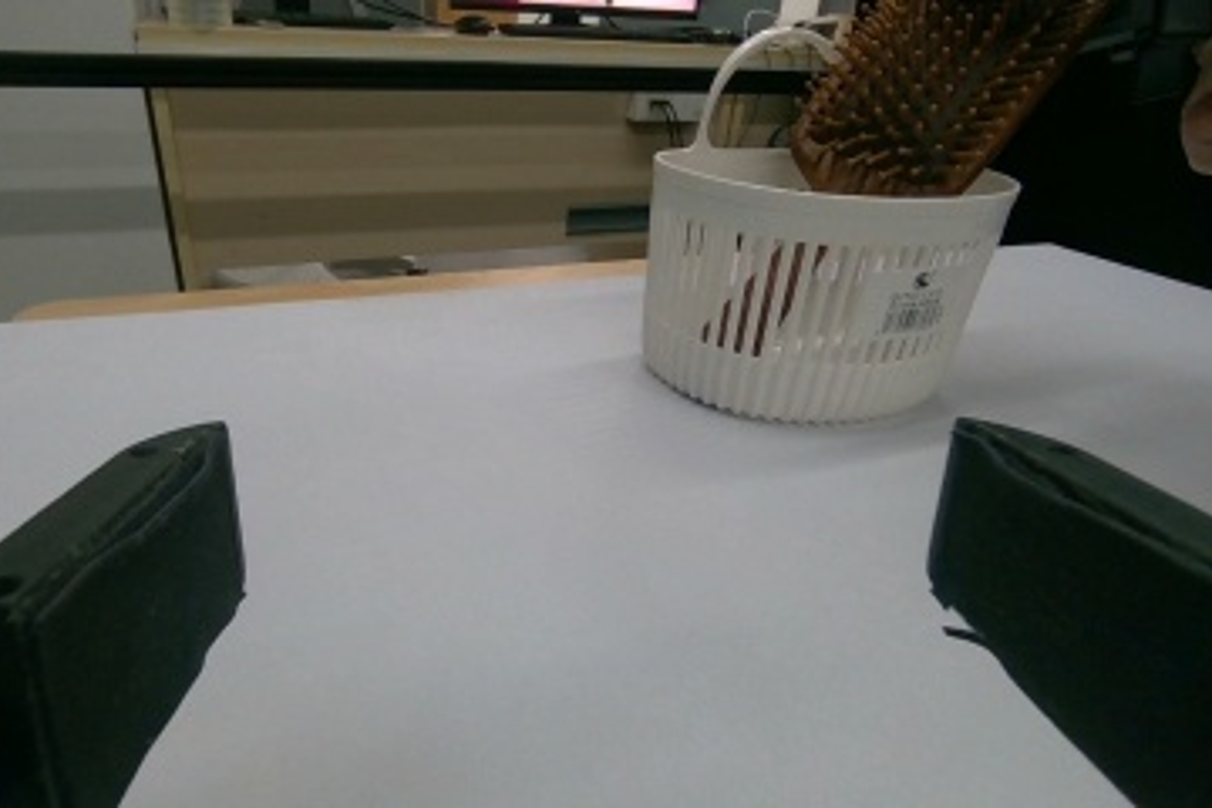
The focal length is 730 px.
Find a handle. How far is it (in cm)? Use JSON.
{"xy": [809, 38], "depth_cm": 34.1}
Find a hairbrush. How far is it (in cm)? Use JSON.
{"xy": [937, 79], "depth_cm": 30.1}
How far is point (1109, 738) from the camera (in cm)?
6.9
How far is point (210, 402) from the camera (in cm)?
32.4
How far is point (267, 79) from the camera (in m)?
0.998
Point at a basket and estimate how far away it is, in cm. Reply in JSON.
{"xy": [809, 287], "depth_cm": 29.3}
